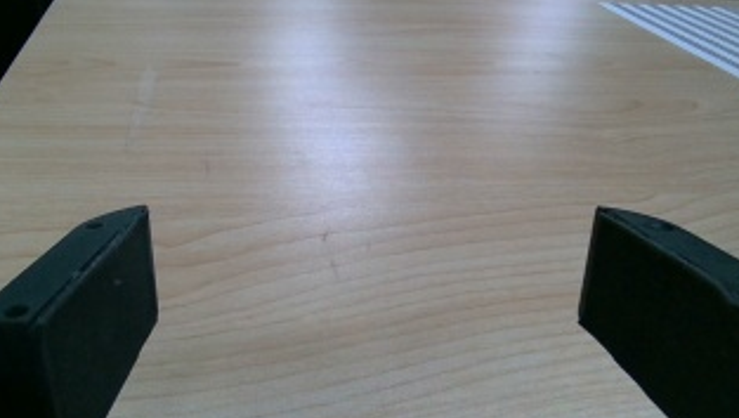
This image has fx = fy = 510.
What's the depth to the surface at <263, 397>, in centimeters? The camera is 14 centimeters from the surface at <263, 397>.
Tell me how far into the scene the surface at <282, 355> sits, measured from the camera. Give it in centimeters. I'd say 15 centimeters.
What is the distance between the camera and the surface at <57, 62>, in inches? That's 11 inches.
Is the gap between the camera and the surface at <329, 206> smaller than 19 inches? yep
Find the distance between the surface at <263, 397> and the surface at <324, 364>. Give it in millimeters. About 21 millimeters.
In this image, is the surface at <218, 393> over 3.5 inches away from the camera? yep
